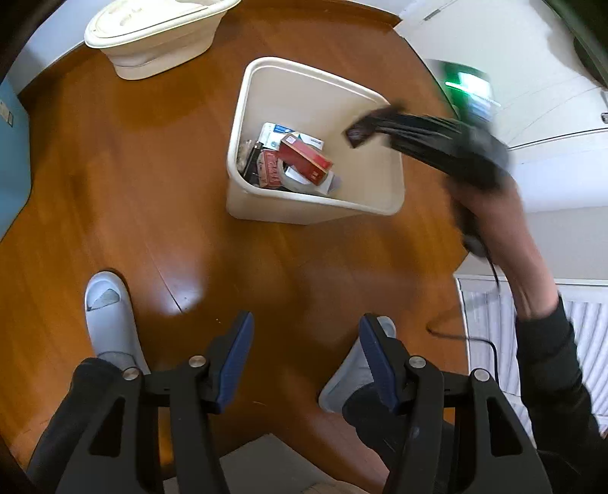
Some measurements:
### Range to pixel [303, 447]? Answer in a sentence.
It's 0.521 metres away.

### depth of pixel [269, 283]
Tell me briefly.
Maybe 0.491 metres.

### Is pixel [444, 290] nearer to the camera than pixel [314, 333], or the other way round? Answer in a sentence.
I'd say pixel [314, 333].

### I want to know how far pixel [292, 372] is from the camera. Tell me briefly.
Estimated at 0.510 metres.

### Pixel [314, 333] to pixel [303, 447], how far? Tell me briefly.
Looks like 0.383 metres.

### What's the spatial distance between pixel [216, 224] and pixel [444, 290]? Tell me briefly.
~0.774 metres

### Quick one: depth of pixel [140, 163]? Tell me briefly.
Estimated at 0.375 metres.

### Camera distance of pixel [216, 224]? Answer in a sentence.
I'd say 0.446 metres.

